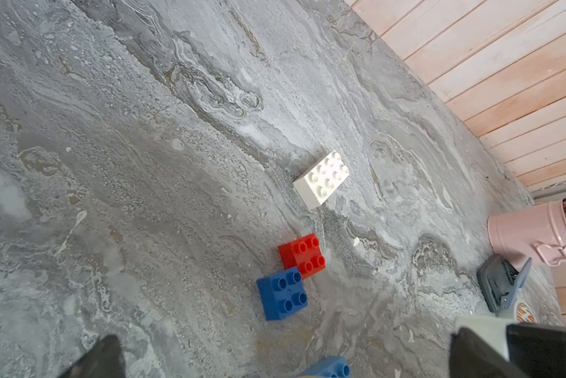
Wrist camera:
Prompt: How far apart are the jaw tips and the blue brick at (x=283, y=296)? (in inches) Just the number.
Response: 6.9

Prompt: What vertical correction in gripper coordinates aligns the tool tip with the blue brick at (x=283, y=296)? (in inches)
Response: 4.9 down

